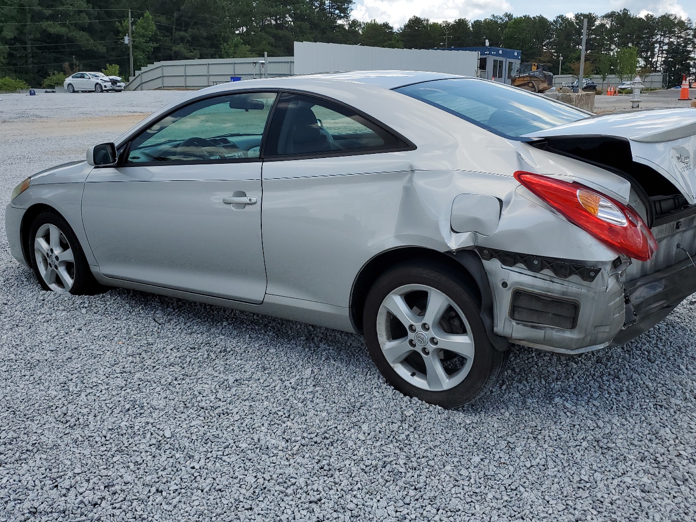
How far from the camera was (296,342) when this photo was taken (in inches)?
159

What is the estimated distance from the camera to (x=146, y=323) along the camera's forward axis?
14.4 feet

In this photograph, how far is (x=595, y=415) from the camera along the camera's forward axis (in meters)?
3.10

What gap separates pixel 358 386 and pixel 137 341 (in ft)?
4.85

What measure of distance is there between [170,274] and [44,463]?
1.45 m

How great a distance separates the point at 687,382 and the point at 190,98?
3.14 metres

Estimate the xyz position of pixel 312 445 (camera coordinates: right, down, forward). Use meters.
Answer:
(-0.15, 0.79, 2.93)

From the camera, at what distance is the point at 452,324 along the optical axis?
10.0ft

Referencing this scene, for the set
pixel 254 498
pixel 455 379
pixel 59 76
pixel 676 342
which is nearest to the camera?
pixel 254 498

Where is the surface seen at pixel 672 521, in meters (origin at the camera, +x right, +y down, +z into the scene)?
(1.13, 0.90, 2.36)

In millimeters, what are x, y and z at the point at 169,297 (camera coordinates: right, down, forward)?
(-1285, 263, 4913)

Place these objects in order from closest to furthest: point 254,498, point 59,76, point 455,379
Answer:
point 254,498, point 455,379, point 59,76

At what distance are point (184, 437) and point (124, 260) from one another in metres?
1.66

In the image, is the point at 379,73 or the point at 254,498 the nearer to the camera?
the point at 254,498

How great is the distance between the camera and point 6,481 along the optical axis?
273 centimetres

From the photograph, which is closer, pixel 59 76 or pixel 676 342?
pixel 676 342

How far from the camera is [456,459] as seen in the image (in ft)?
9.15

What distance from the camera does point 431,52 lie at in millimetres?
39797

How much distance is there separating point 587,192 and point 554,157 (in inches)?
9.9

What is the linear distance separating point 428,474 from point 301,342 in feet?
4.92

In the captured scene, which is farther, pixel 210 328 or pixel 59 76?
pixel 59 76

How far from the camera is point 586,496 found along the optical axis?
253 cm

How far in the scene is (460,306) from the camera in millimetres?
2909
